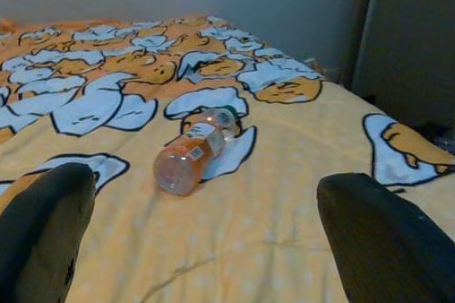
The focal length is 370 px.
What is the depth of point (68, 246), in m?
0.085
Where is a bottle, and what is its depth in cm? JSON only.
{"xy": [181, 162], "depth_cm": 38.6}
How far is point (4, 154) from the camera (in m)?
0.473
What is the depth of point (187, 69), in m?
0.744
